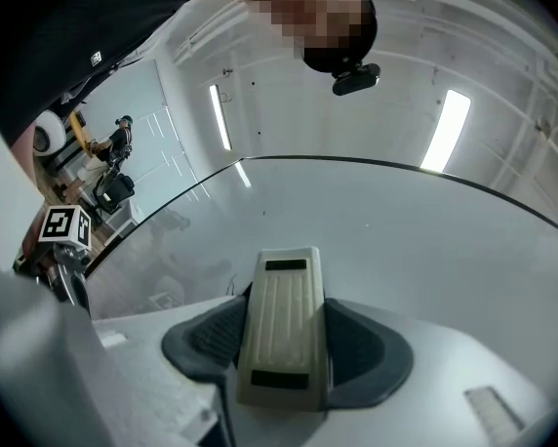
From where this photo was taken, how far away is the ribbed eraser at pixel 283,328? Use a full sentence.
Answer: Measured from the camera, the ribbed eraser at pixel 283,328 is 7.8 cm away.
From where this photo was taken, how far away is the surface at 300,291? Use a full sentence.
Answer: Measured from the camera, the surface at 300,291 is 9.2 cm away.
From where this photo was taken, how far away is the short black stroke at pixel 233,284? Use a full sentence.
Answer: Measured from the camera, the short black stroke at pixel 233,284 is 15.1 cm away.
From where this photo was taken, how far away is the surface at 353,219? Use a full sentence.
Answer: Measured from the camera, the surface at 353,219 is 17.8 cm away.
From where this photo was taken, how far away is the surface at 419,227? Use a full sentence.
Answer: Measured from the camera, the surface at 419,227 is 14.0 cm away.
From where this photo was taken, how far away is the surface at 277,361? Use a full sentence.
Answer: Measured from the camera, the surface at 277,361 is 6.4 cm away.
